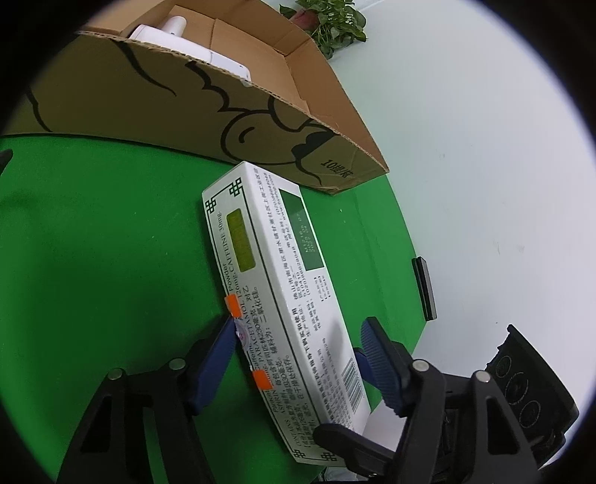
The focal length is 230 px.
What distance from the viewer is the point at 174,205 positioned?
124 mm

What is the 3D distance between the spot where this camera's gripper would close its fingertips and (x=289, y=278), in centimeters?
3.0

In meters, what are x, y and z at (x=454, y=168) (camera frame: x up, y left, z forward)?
(0.266, -0.462, 0.531)

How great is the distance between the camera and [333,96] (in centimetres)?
28.3

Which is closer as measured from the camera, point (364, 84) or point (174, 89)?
point (174, 89)

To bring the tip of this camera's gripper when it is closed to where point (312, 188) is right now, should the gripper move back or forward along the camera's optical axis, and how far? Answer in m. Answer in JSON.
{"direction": "forward", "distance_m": 0.118}

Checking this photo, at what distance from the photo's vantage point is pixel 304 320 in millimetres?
111

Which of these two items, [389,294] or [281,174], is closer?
[281,174]

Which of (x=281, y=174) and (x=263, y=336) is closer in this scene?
(x=263, y=336)

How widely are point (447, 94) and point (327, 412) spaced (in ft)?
2.900

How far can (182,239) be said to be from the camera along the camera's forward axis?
0.123 metres

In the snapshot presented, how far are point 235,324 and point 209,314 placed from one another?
1.7cm

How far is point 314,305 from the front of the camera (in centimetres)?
12.3

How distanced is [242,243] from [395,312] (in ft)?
1.059

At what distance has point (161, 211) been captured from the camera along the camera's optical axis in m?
0.116

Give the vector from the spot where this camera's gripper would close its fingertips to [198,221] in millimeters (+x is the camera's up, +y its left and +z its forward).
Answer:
(58, 64, 5)

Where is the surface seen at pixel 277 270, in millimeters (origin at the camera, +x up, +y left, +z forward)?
(-6, 11, 109)

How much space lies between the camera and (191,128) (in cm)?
11.7

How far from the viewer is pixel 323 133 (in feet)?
0.511

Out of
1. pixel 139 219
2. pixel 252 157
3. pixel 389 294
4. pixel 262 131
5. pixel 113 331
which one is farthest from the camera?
pixel 389 294

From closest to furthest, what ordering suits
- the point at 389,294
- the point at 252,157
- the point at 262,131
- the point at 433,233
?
the point at 262,131 < the point at 252,157 < the point at 389,294 < the point at 433,233

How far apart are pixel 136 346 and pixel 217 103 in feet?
0.454

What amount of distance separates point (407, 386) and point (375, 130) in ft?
2.737

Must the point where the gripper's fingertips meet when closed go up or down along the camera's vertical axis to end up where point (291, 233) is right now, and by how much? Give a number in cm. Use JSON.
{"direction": "up", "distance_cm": 4.8}

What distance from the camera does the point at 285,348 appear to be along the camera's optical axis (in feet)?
0.346

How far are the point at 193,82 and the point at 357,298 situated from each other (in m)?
0.253

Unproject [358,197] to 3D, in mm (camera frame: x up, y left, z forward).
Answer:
(104, -100, 374)
